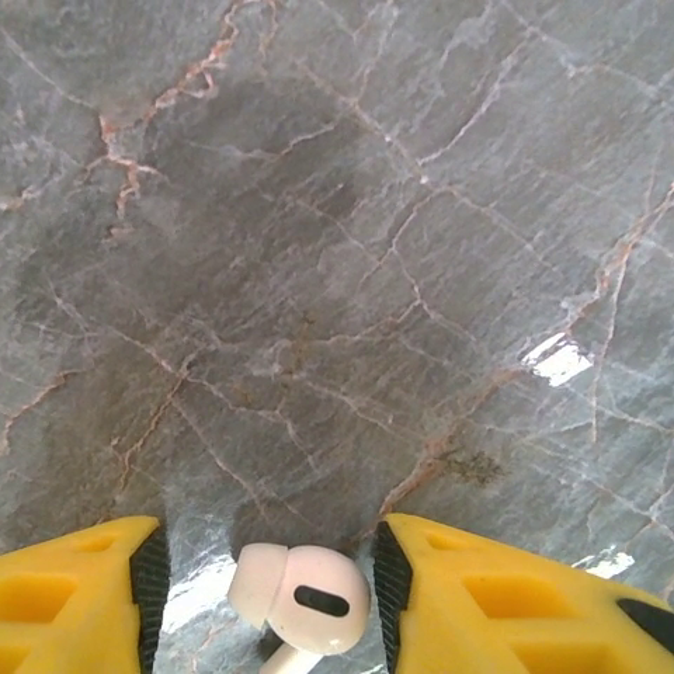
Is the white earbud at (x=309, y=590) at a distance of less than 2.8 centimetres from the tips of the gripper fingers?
yes

